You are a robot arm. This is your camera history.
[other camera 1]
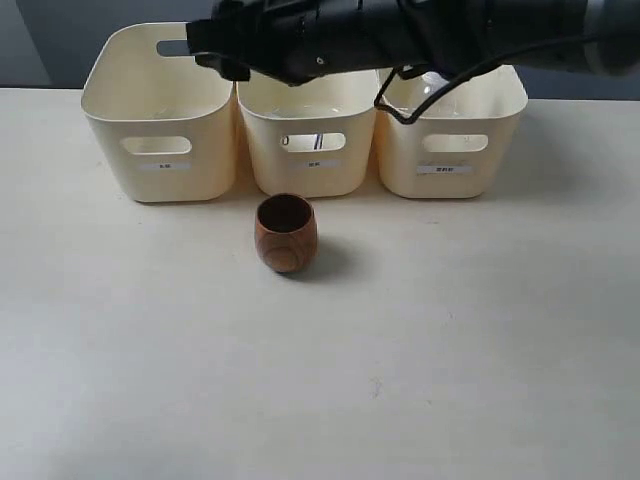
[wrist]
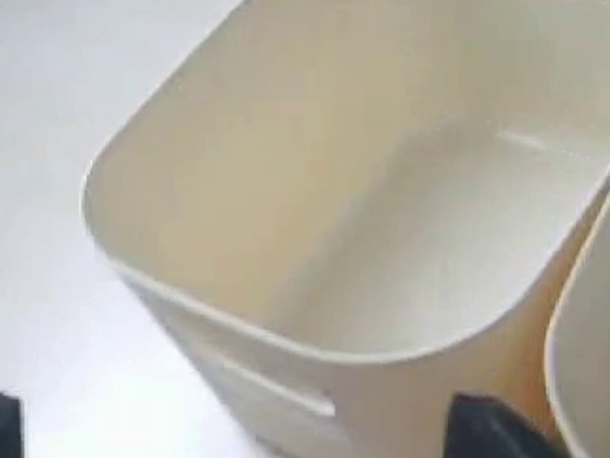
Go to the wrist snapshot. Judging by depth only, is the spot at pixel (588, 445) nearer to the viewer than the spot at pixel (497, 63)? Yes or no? yes
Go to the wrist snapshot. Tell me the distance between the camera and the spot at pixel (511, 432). approx. 10.7 centimetres
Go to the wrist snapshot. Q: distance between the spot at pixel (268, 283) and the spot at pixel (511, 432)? approx. 34.7 centimetres
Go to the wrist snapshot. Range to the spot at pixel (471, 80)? approx. 49.3 centimetres
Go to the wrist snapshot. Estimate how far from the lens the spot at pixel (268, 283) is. approx. 45.2 centimetres
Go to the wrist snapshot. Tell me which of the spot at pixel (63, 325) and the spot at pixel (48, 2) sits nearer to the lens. the spot at pixel (63, 325)
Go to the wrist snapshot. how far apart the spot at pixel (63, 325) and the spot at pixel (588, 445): approx. 32.0 centimetres
